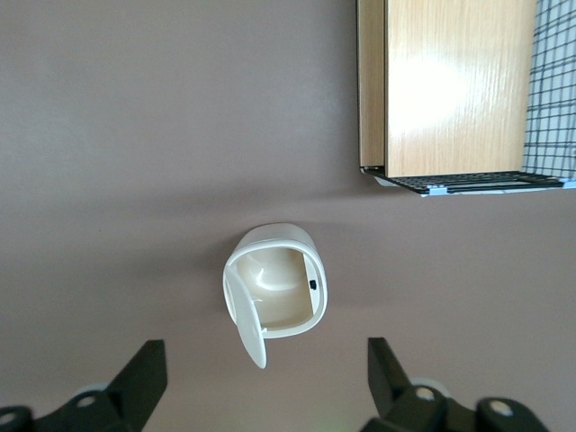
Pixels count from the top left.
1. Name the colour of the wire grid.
The wire grid is black.
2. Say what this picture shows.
A small white container with its lid open sits on a plain surface between dark gripper fingers, with a light wooden board or box and a black wire grid at the upper right.
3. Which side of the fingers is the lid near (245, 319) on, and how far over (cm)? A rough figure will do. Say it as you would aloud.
Five centimetres to the left
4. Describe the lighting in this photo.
Soft and somewhat dim, with glare
